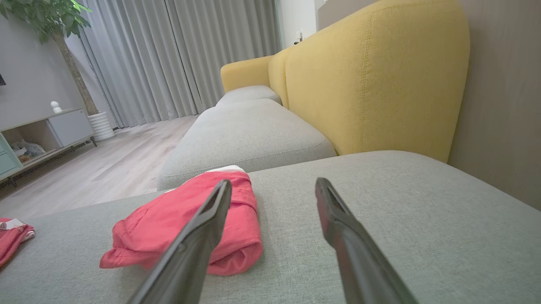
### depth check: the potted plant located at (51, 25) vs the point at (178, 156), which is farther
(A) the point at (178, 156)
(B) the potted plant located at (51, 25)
(B) the potted plant located at (51, 25)

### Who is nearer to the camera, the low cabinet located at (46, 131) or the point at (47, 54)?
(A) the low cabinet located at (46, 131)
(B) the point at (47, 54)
(A) the low cabinet located at (46, 131)

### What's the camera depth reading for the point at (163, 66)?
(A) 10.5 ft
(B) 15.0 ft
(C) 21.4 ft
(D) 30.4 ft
(A) 10.5 ft

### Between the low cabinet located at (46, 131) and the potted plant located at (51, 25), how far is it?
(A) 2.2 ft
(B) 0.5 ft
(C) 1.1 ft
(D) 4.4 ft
(D) 4.4 ft

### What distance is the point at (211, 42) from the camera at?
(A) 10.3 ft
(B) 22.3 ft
(A) 10.3 ft

